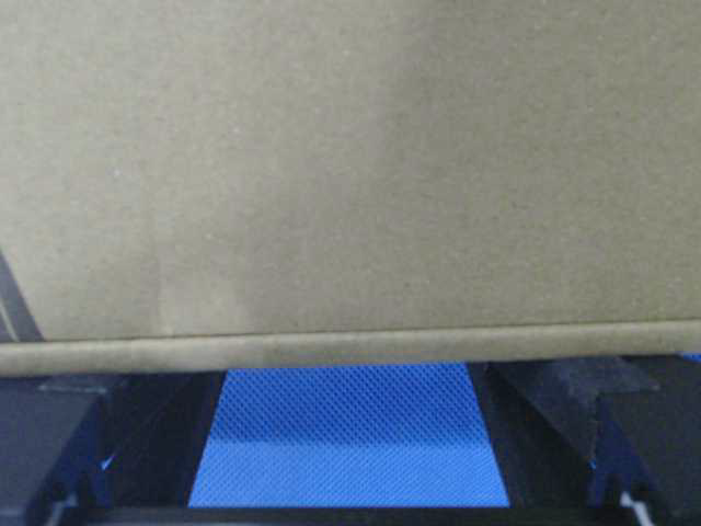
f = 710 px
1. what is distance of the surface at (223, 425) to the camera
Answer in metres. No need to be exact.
0.19 m
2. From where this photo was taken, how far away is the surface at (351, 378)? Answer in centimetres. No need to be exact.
19 cm
